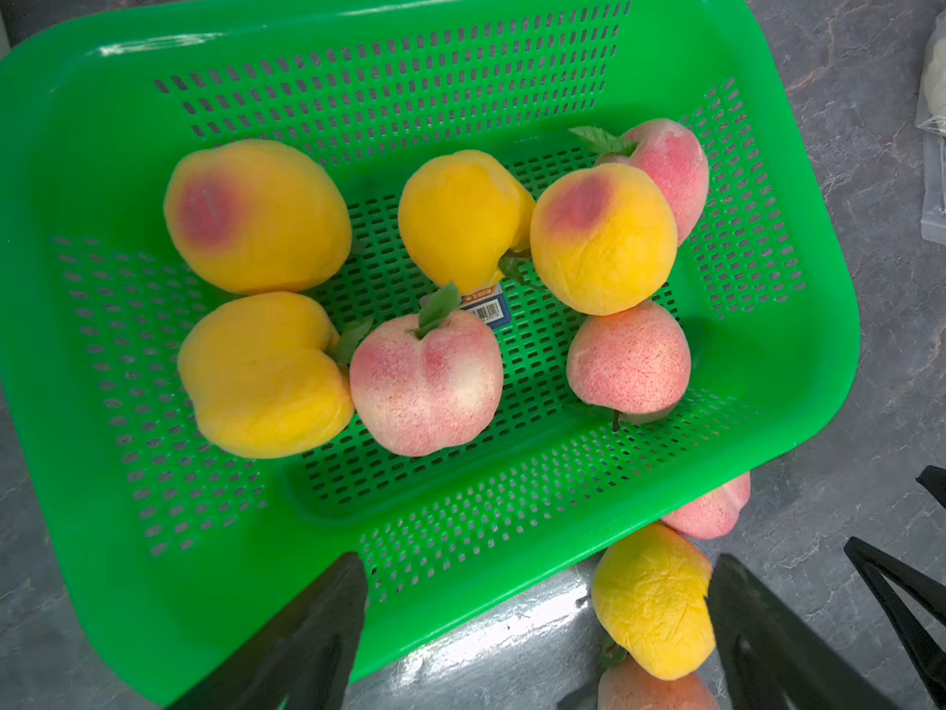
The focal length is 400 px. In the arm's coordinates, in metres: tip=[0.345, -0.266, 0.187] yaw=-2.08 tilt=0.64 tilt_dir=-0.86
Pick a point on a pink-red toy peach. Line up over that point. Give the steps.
Pink-red toy peach: at (631, 358)
Spot straight below the gripper: (467, 470)
Gap right in the picture ≈ 0.082 m
Gap up in the picture ≈ 0.063 m
Picture right, in the arm's axes = (cos(yaw), sin(yaw)) = (cos(-2.08), sin(-2.08)) = (-0.487, -0.873)
Picture up, in the arm's axes = (-sin(yaw), cos(yaw)) = (0.873, -0.487)
Move = gap right × picture right + gap up × picture up = 0.082 × (-0.487, -0.873) + 0.063 × (0.873, -0.487) = (0.015, -0.102) m
Goal = tip + move = (0.345, -0.266) + (0.015, -0.102) = (0.360, -0.368) m
Length of the move = √(0.015² + (-0.102)²) = 0.103 m
Already lined up (within 0.02 m)? 0.103 ≥ 0.02, so no
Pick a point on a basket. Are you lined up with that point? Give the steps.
Basket: at (193, 536)
Spot straight below the gripper: (467, 470)
Gap right in the picture ≈ -0.122 m
Gap up in the picture ≈ -0.014 m
Picture right, in the arm's axes = (cos(yaw), sin(yaw)) = (cos(-2.08), sin(-2.08)) = (-0.487, -0.873)
Picture up, in the arm's axes = (-sin(yaw), cos(yaw)) = (0.873, -0.487)
Move = gap right × picture right + gap up × picture up = -0.122 × (-0.487, -0.873) + (-0.014) × (0.873, -0.487) = (0.047, 0.113) m
Goal = tip + move = (0.345, -0.266) + (0.047, 0.113) = (0.392, -0.153) m
Length of the move = √(0.047² + 0.113²) = 0.122 m
Lined up (within 0.02 m)? 0.122 ≥ 0.02, so no
